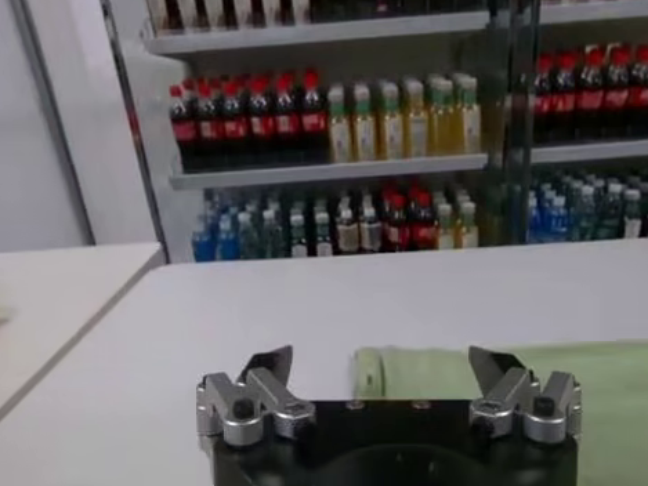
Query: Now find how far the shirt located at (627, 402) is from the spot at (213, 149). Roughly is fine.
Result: Looks like 1190 mm.
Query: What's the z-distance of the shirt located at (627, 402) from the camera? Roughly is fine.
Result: I'd say 276 mm.
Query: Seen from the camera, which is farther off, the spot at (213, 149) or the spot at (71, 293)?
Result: It's the spot at (213, 149).
